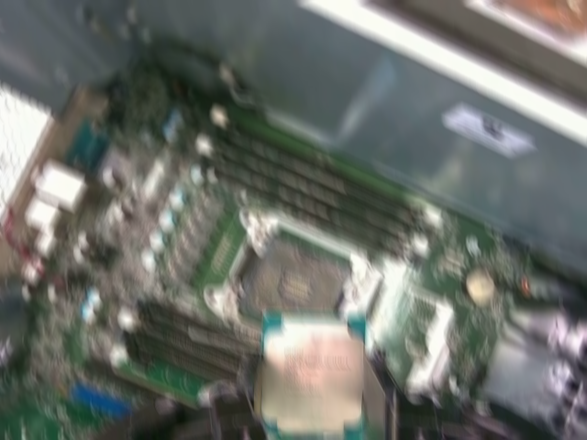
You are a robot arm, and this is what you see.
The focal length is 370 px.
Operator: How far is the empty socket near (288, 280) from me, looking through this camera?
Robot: Along the camera's viewing axis, the empty socket near (288, 280) is 238 millimetres out.
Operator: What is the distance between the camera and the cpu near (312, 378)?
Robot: From the viewpoint of this photo, the cpu near (312, 378) is 151 millimetres away.
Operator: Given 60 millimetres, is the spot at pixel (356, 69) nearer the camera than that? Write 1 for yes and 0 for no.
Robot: 0
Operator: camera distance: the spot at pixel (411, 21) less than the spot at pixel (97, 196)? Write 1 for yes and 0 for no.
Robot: 1
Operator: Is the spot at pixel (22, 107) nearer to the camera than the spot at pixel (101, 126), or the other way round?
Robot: Of the two, the spot at pixel (101, 126) and the spot at pixel (22, 107), the one nearest the camera is the spot at pixel (22, 107).
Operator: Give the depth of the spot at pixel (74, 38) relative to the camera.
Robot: Along the camera's viewing axis, the spot at pixel (74, 38) is 152 millimetres out.
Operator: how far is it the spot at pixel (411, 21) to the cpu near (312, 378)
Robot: Measured in 3D, the distance from the spot at pixel (411, 21) to the cpu near (312, 378) is 132 millimetres.
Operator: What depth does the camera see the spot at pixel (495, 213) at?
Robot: The estimated depth of the spot at pixel (495, 213) from the camera is 222 millimetres.
